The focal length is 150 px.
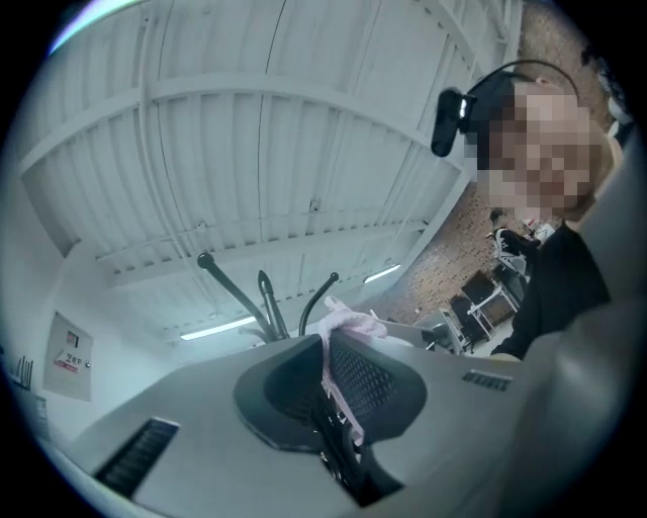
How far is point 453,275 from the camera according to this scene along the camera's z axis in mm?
2598

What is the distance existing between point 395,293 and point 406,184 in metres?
3.10

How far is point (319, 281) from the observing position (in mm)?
2846

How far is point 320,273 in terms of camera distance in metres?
2.66

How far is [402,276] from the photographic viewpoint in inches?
148.51

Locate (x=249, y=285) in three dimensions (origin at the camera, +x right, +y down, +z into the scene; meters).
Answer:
(-1.079, 0.437, 2.018)

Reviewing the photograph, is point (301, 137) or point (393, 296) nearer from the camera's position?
point (301, 137)

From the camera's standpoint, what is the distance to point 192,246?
1.22 metres

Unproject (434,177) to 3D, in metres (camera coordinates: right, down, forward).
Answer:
(1.808, -1.286, 2.020)

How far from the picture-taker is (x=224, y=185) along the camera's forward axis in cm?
104.8

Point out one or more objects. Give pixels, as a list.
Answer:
- garment (352, 321)

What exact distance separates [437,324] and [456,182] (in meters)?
3.44

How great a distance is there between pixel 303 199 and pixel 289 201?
15.3cm

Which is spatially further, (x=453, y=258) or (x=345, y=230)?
(x=453, y=258)

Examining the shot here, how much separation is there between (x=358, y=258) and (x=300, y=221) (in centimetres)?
158.6

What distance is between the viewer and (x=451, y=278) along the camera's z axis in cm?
264.4

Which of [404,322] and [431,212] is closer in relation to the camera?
[431,212]

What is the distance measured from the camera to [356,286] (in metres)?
3.60
